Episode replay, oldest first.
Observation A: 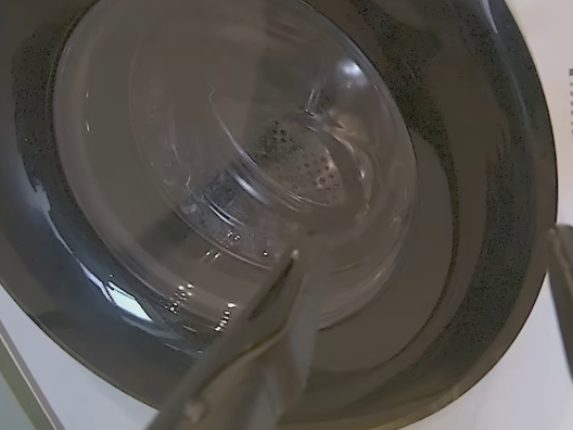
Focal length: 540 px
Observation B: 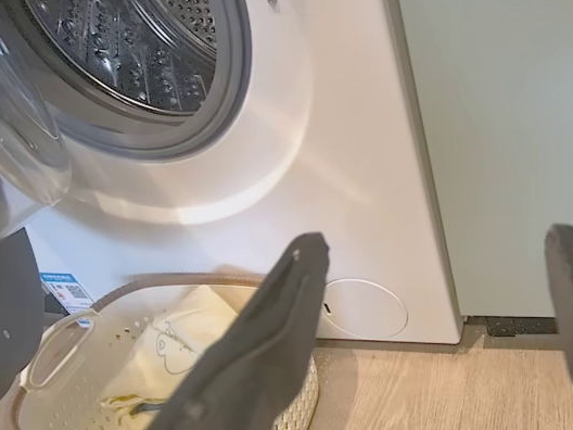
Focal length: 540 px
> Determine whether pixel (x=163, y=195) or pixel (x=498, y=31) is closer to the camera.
Pixel (x=498, y=31).
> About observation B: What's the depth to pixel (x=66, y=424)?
68.2cm.
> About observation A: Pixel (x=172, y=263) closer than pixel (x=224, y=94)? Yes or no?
No.
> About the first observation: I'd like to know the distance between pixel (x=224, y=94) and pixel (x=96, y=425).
41.6cm.
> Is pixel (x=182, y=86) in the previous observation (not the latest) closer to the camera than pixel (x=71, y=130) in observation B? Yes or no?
Yes.
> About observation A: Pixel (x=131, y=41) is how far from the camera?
42.2cm.
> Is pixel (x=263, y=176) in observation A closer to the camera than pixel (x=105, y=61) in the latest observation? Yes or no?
Yes.
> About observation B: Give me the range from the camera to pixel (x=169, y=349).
63.6cm.
